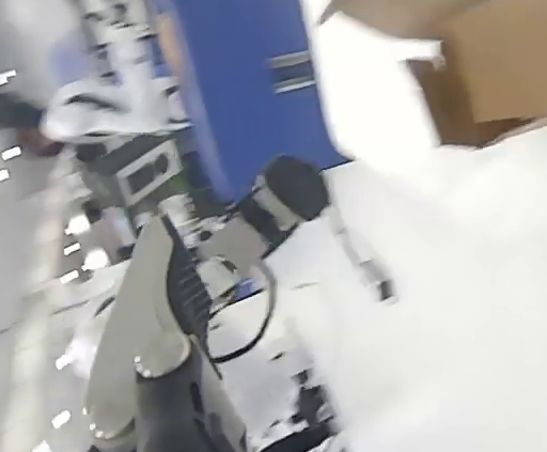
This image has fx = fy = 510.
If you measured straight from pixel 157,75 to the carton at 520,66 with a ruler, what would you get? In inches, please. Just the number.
82.1
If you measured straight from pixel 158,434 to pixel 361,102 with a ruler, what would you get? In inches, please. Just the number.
26.1
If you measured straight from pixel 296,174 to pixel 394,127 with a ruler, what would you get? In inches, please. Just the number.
9.6
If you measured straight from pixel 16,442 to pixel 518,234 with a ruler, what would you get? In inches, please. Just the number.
217.8
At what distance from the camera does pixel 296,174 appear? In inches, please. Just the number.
17.3
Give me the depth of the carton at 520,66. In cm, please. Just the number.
28.5
